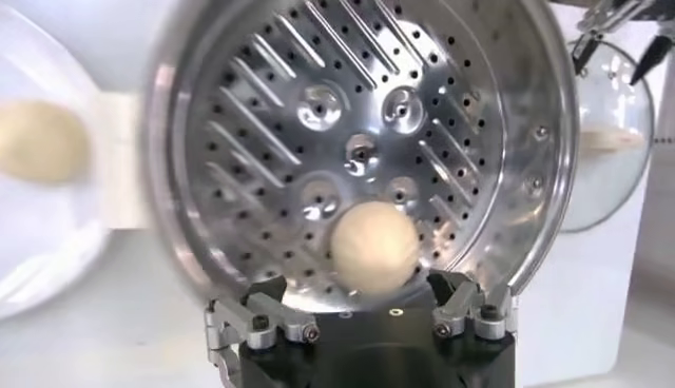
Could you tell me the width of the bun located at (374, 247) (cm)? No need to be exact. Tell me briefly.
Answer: A grasp on the bun located at (374, 247) requires a jaw opening of about 7 cm.
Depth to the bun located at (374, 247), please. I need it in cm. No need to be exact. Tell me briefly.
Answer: The depth of the bun located at (374, 247) is 27 cm.
